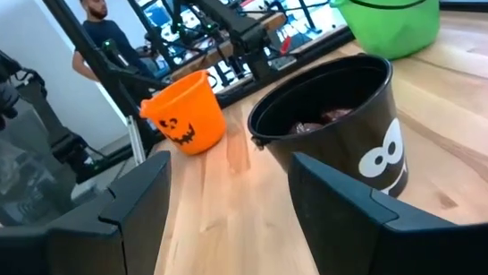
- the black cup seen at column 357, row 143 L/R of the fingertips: right
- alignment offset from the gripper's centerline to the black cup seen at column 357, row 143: right by 11.0 cm, then down by 4.7 cm
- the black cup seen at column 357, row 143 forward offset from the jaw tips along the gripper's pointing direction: 11.9 cm
